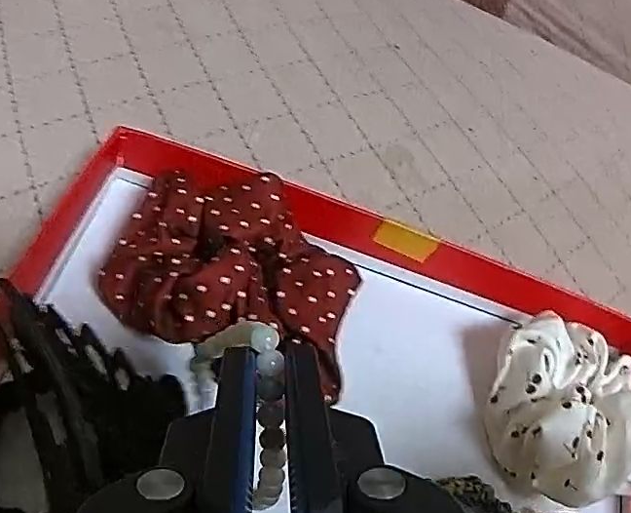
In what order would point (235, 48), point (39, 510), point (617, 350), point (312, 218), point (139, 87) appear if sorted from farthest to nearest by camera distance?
point (235, 48), point (139, 87), point (617, 350), point (312, 218), point (39, 510)

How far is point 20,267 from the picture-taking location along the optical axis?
0.593ft

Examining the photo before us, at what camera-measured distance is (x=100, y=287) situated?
201 millimetres

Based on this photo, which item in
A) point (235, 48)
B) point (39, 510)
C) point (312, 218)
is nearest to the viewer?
point (39, 510)

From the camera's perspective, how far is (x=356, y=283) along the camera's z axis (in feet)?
0.73

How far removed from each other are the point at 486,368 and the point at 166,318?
0.14 metres

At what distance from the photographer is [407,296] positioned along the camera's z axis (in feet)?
0.83

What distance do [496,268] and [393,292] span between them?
0.147 feet

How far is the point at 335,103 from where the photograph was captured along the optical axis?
32.3 centimetres

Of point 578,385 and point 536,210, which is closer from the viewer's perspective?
point 578,385

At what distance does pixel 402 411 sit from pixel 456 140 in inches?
6.97

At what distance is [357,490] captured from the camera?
0.08 meters

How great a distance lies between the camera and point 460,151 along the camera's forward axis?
0.33 meters

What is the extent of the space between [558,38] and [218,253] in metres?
0.43

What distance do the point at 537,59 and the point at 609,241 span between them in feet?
0.59

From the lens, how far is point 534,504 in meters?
0.21

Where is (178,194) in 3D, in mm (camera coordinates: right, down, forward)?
(-49, -22, 211)

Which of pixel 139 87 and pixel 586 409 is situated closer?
pixel 586 409

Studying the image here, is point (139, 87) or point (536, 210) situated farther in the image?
point (536, 210)

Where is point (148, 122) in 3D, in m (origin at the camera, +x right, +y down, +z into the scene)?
(-0.079, -0.063, 0.272)

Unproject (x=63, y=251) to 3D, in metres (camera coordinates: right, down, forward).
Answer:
(-0.093, -0.001, 0.209)

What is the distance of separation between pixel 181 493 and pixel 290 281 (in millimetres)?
128

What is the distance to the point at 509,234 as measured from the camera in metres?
0.31
